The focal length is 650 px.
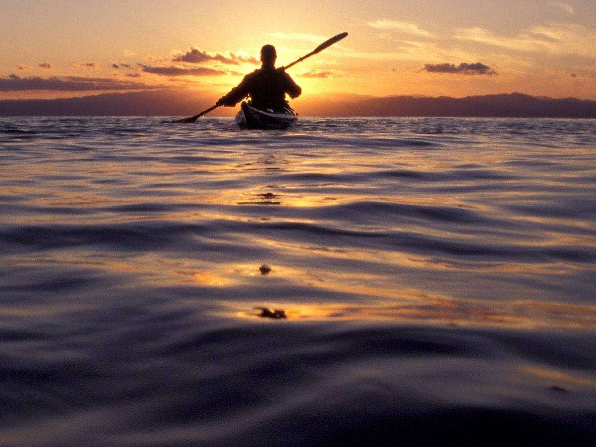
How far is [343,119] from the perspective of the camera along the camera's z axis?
45.1 meters

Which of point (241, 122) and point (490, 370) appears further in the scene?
point (241, 122)

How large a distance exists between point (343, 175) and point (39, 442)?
600cm

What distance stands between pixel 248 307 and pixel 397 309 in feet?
1.79

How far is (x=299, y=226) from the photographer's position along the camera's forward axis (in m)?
4.10

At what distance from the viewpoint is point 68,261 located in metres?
3.09

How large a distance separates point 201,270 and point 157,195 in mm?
2634

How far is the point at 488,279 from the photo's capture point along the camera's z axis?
9.53 ft

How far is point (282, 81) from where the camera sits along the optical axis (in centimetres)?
1565

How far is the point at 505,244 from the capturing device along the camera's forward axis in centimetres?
370

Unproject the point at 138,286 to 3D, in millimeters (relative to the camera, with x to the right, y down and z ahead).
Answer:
(-662, 262, 2644)

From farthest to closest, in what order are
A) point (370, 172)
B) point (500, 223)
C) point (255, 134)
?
point (255, 134) > point (370, 172) > point (500, 223)

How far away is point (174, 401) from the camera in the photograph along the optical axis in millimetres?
1561

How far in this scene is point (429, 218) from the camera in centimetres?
456

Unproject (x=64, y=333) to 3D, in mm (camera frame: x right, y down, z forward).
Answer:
(-754, 355, 2046)

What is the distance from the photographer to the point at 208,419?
1471 mm

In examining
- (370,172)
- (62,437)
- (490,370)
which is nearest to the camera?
(62,437)

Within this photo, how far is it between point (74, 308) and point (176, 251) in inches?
42.6

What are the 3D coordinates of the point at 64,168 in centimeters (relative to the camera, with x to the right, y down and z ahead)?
(-279, -66, 764)

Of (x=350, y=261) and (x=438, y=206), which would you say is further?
(x=438, y=206)

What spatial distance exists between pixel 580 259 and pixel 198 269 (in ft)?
6.34

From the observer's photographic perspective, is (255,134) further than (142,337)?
Yes

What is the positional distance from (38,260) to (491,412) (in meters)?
2.34
